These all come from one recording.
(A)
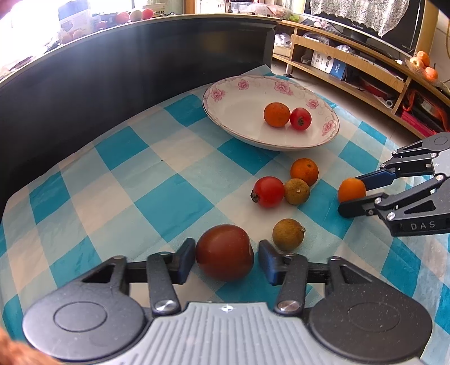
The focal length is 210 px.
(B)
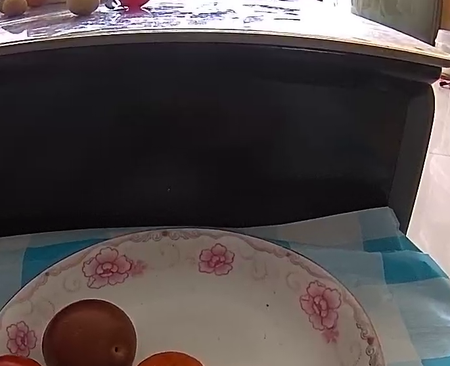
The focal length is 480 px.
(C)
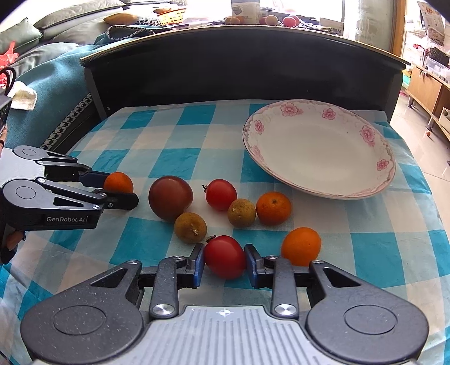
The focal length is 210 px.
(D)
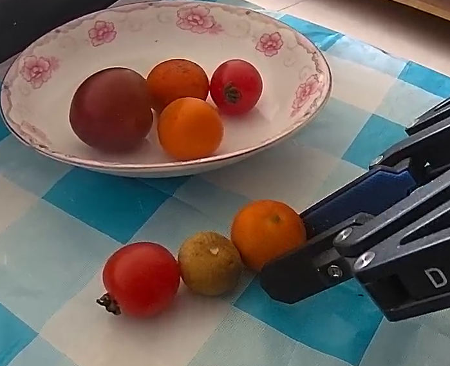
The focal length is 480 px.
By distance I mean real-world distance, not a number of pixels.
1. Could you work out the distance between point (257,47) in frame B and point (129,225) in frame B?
about 14.4cm
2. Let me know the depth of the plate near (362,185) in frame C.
about 18.3cm
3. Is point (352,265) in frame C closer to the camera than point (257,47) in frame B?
yes
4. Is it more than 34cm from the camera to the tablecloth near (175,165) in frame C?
no
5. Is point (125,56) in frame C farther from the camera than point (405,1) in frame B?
no
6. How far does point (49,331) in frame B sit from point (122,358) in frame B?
about 3.5cm
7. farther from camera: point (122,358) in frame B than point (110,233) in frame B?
no
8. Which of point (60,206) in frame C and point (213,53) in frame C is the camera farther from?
point (213,53) in frame C
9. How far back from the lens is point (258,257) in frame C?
about 11.0cm
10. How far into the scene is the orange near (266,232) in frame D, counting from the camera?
about 18.6cm
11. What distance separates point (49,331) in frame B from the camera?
about 19.4cm
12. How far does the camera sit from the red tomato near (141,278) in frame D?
about 17.3cm
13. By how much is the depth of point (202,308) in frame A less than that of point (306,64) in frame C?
19.9cm
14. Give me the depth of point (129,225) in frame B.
about 32.0cm
